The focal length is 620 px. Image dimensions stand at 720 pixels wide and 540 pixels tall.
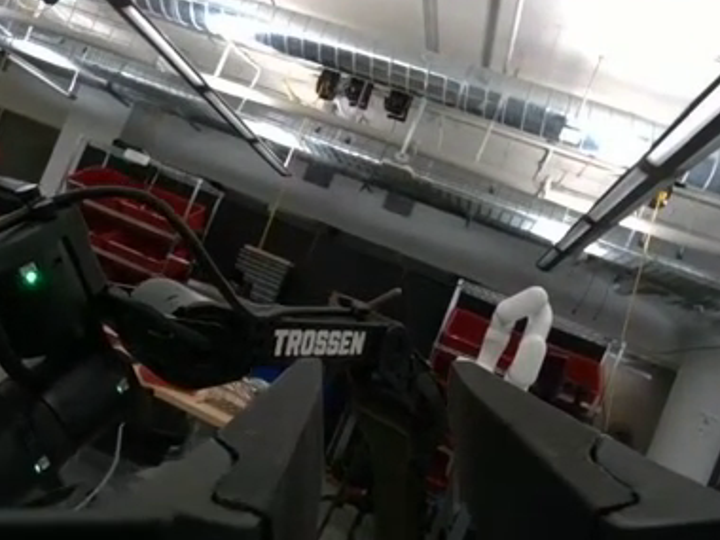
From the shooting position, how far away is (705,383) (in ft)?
16.701

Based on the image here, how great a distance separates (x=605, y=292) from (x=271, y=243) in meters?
2.858

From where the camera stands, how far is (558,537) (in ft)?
0.216

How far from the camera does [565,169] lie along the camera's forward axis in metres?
4.777

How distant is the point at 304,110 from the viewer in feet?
16.374

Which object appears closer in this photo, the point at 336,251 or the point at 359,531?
the point at 359,531

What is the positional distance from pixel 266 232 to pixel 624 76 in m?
3.013

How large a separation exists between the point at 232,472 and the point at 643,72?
3.871m

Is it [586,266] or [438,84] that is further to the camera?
[586,266]

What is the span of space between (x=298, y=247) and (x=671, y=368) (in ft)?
10.710

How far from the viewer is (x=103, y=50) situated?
510.2 centimetres

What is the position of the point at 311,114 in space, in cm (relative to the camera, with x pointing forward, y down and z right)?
(504.6, -127.0, -40.5)

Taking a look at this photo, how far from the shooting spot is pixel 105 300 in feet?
1.122

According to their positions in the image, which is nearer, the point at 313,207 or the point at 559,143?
the point at 559,143

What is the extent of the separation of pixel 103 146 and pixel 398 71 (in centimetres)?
276.3

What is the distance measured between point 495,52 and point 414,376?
12.002ft

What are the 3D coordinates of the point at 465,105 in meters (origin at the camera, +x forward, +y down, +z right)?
(4.051, -1.069, 0.675)

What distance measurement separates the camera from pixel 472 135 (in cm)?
486.9

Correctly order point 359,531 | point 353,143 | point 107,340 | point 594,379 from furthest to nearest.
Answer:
point 353,143 > point 594,379 > point 359,531 > point 107,340

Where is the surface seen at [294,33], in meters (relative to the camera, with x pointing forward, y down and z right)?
(4.011, -1.541, -0.433)

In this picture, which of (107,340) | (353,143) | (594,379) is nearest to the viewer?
(107,340)

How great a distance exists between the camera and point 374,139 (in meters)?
5.000

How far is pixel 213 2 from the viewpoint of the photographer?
158.72 inches
